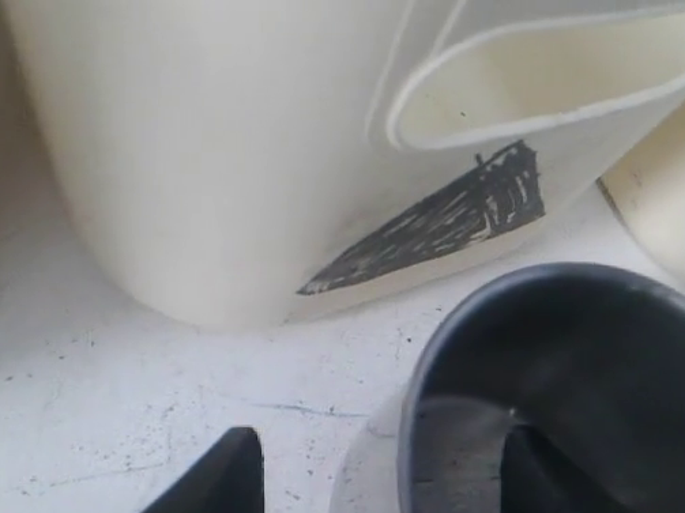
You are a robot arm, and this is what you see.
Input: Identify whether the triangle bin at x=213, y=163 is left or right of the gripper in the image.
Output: left
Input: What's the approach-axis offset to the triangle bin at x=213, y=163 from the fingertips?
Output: approximately 0.3 in
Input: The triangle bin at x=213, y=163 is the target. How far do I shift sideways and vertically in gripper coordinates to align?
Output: left by 1.1 in / up by 2.1 in
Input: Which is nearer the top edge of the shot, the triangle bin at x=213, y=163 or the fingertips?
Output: the triangle bin at x=213, y=163
